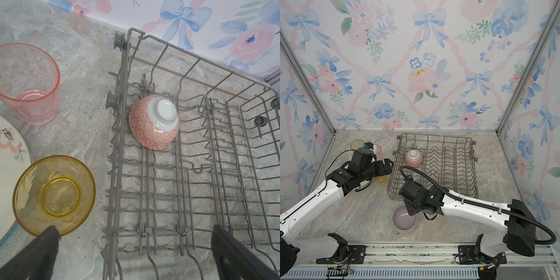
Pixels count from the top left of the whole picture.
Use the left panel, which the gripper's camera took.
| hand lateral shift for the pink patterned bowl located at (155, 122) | 41 mm to the right. |
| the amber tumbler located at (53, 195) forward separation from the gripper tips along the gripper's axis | 130 mm. |
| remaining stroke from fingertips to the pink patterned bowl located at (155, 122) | 220 mm. |
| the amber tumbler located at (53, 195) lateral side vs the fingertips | Left. |
